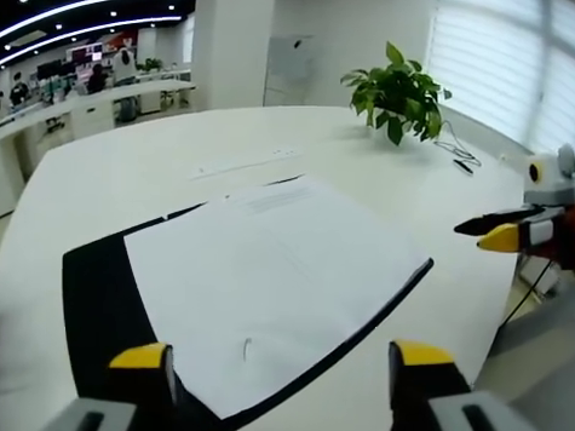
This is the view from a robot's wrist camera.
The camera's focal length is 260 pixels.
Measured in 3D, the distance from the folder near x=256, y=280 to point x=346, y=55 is 302.3 cm.
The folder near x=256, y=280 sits 29.3 cm from the camera.
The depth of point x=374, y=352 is 23.1 cm.
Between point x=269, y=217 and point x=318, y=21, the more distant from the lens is point x=318, y=21.
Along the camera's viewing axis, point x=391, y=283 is 30.1 cm out.
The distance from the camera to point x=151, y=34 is 514.6 cm.
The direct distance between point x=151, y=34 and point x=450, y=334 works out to 830.6 cm.
